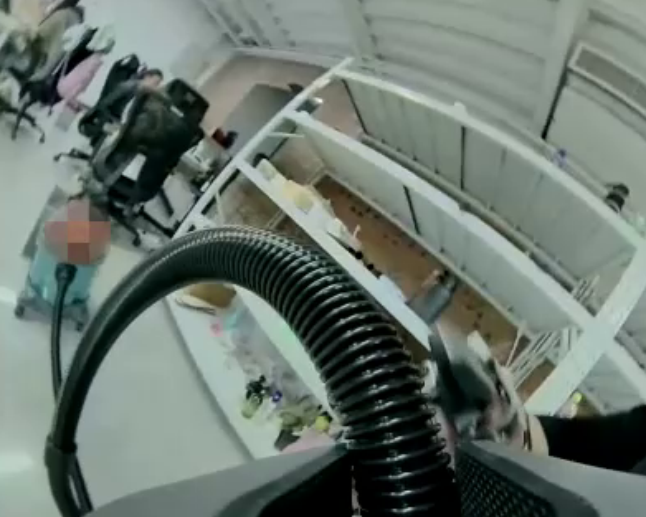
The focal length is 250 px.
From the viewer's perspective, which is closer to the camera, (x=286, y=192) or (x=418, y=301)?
(x=418, y=301)

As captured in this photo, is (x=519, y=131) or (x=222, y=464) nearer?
(x=222, y=464)

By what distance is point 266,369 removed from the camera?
4.205 ft

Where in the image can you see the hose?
(385, 445)

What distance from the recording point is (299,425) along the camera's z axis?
3.290 feet

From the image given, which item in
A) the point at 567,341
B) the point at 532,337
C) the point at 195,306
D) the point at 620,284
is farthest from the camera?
the point at 195,306

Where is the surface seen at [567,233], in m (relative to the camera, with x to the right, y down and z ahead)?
(1.154, -0.201, 0.871)

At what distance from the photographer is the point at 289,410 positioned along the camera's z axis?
1.061m

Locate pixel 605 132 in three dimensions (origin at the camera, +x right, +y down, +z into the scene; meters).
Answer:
(1.515, -0.898, 0.860)

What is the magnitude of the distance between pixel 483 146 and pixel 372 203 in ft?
2.852

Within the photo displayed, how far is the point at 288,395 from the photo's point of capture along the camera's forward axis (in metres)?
1.126

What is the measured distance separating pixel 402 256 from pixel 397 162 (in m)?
0.777

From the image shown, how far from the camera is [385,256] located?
1694mm

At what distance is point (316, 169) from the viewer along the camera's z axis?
2284 millimetres

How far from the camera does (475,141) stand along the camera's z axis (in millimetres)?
1086

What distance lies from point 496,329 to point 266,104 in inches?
110.55

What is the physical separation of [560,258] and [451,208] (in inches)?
33.96

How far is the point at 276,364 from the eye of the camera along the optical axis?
1.345m
